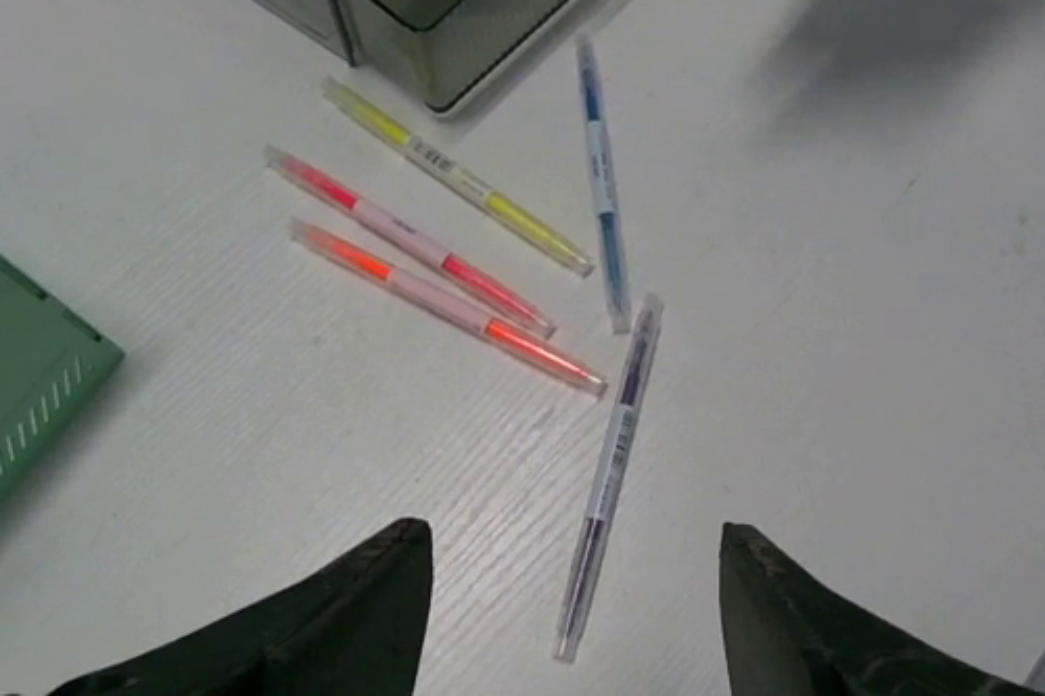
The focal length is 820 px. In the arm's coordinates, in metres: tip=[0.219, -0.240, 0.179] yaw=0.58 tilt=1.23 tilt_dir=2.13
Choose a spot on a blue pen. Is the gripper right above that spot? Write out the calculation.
Blue pen: pixel (596, 128)
Where the gripper would land: (567, 644)
Gap right in the image ≈ 0.010 m
Gap up in the image ≈ 0.228 m
Image right, in the arm's axes = (cos(yaw), sin(yaw)) = (cos(0.58), sin(0.58)) = (0.836, 0.548)
Image up, in the arm's axes = (-sin(yaw), cos(yaw)) = (-0.548, 0.836)
Move = gap right × image right + gap up × image up = 0.010 × (0.836, 0.548) + 0.228 × (-0.548, 0.836) = (-0.117, 0.196) m
New position = tip + move = (0.219, -0.240) + (-0.117, 0.196) = (0.102, -0.044) m
Length of the move = √((-0.117)² + 0.196²) = 0.228 m
Lined up (within 0.02 m)? 0.228 ≥ 0.02, so no
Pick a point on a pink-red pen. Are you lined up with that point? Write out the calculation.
Pink-red pen: pixel (304, 174)
Where the gripper would land: (567, 644)
Gap right in the image ≈ -0.119 m
Gap up in the image ≈ 0.200 m
Image right, in the arm's axes = (cos(yaw), sin(yaw)) = (cos(0.58), sin(0.58)) = (0.836, 0.548)
Image up, in the arm's axes = (-sin(yaw), cos(yaw)) = (-0.548, 0.836)
Move = gap right × image right + gap up × image up = -0.119 × (0.836, 0.548) + 0.200 × (-0.548, 0.836) = (-0.209, 0.102) m
New position = tip + move = (0.219, -0.240) + (-0.209, 0.102) = (0.010, -0.138) m
Length of the move = √((-0.209)² + 0.102²) = 0.233 m
Lined up (within 0.02 m)? 0.233 ≥ 0.02, so no
